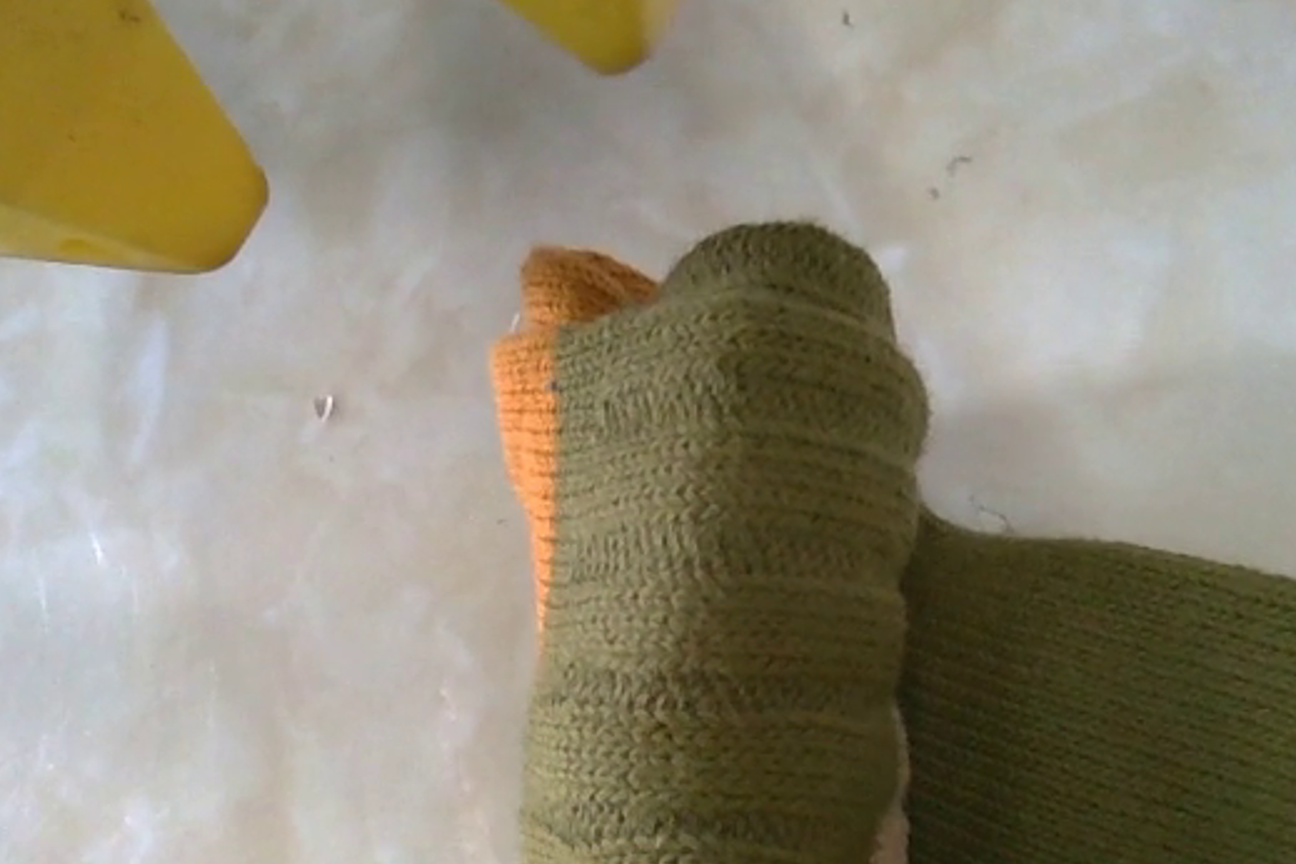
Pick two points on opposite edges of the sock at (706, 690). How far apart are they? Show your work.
Real span ≈ 3.1 cm
Endpoints: (537, 680), (893, 703)
Apparent span = √((893 − 537)² + (703 − 680)²) = 357 px
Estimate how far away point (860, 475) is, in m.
0.084
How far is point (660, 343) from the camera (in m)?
0.084
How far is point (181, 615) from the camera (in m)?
0.155
